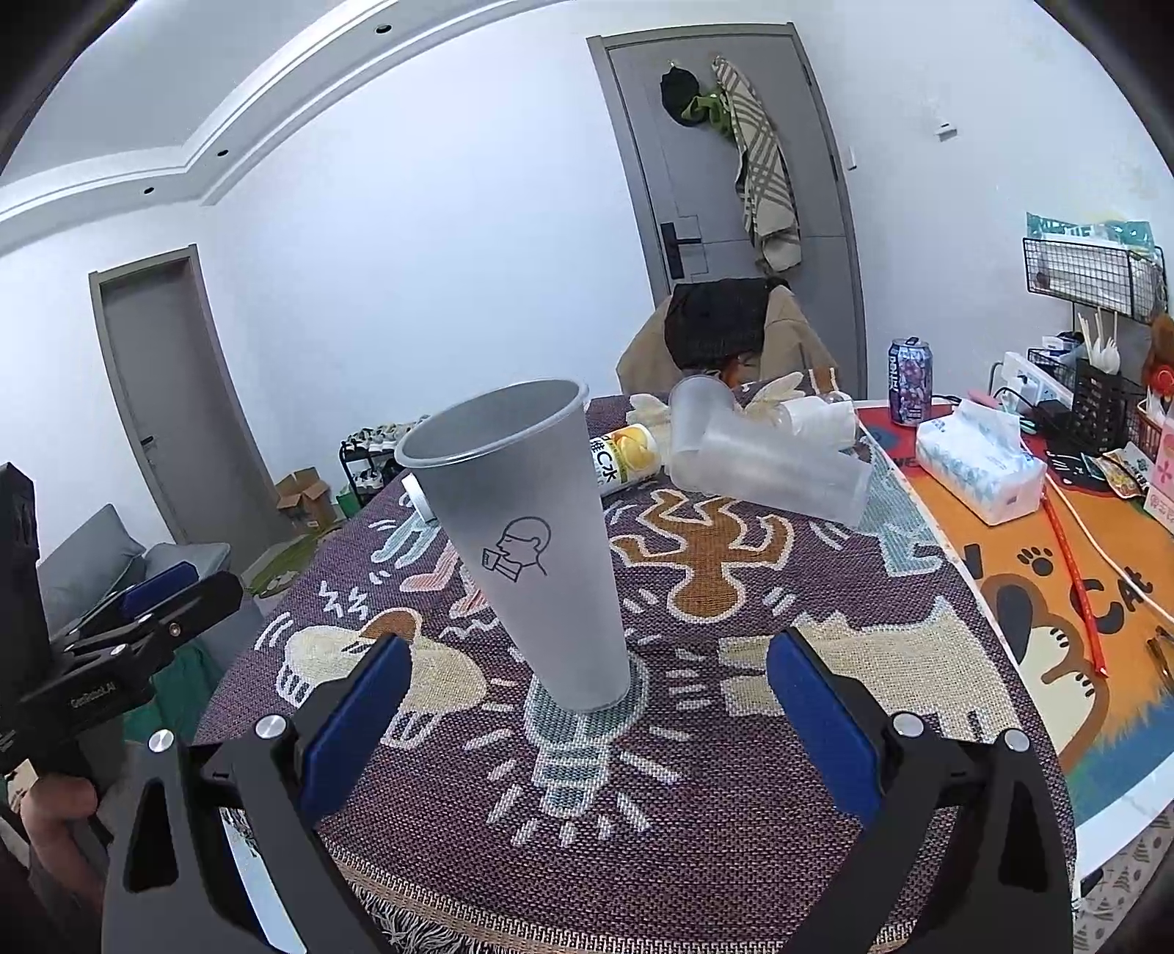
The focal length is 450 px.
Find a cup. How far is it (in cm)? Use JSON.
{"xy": [503, 468], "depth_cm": 16.1}
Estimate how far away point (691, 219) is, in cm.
150.1
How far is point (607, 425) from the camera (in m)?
0.663
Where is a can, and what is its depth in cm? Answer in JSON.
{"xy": [910, 359], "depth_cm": 44.1}
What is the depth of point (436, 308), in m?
1.853
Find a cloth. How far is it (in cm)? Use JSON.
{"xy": [764, 183], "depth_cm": 125.0}
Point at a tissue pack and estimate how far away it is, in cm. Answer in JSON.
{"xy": [972, 452], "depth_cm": 31.1}
